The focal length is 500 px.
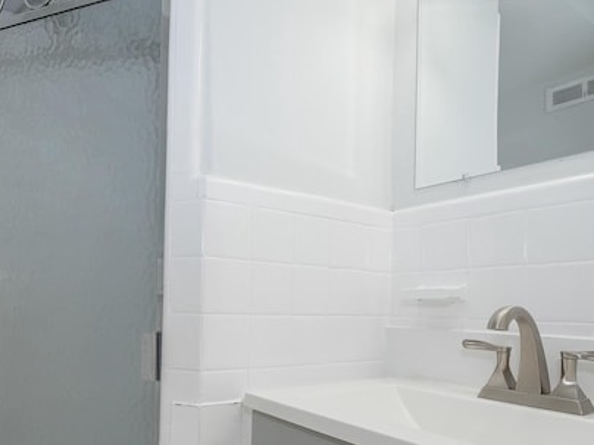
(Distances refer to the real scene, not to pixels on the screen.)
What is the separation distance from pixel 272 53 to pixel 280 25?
8 centimetres

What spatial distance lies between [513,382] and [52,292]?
118cm

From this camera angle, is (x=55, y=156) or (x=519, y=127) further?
(x=55, y=156)

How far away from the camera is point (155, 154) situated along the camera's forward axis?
4.25 ft

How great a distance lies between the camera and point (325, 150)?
4.36 ft

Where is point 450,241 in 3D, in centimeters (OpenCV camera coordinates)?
(38, 5, 121)

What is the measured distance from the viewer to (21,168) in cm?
153

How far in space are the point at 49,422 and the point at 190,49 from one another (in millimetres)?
1021

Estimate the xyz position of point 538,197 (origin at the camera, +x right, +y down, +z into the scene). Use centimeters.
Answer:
(52, -5, 102)

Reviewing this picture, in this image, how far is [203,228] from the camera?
1100 millimetres

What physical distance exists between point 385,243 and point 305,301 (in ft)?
1.01

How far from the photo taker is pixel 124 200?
4.36 feet

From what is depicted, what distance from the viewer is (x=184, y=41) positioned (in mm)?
1169

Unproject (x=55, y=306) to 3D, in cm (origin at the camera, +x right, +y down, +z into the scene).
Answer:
(-63, 22, 141)

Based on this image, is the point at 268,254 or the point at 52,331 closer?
the point at 268,254

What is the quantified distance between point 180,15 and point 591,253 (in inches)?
40.6

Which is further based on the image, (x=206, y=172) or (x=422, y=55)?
(x=422, y=55)

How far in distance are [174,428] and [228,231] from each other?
43 centimetres

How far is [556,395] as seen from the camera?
2.73ft

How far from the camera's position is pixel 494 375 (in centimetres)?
96

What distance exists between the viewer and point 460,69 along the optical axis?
4.22 feet
